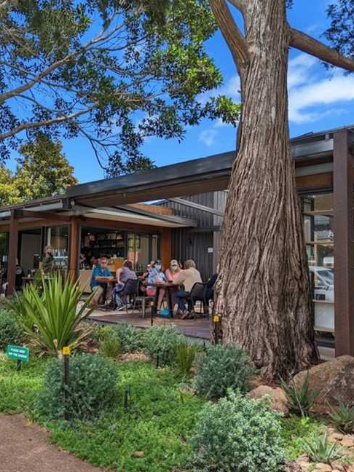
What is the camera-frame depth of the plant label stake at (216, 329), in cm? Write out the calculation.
Opposite edges: (216, 315), (216, 343)
Physical size parallel to the image plane ≈ 30.8 cm
Apparent size = 343 - 315 = 28 px
Focal length ≈ 460 px
Distance = focal length · physical size / apparent size = 460 · 30.8 / 28 = 506.0 cm
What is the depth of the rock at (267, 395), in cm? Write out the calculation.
Opposite edges: (248, 391), (288, 413)
Physical size parallel to the image plane ≈ 37.2 cm
Apparent size = √((288 - 248)² + (413 - 391)²) = 46 px
Distance = focal length · physical size / apparent size = 460 · 37.2 / 46 = 372.0 cm
